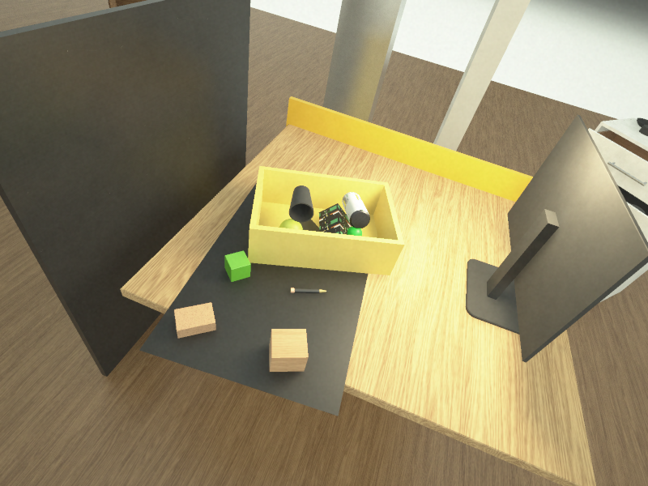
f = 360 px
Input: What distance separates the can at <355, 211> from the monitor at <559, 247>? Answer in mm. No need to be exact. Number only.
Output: 449
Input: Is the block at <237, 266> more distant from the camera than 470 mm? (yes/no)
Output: Yes
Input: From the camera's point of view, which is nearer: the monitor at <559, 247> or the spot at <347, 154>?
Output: monitor at <559, 247>
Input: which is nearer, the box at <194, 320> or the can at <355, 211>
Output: box
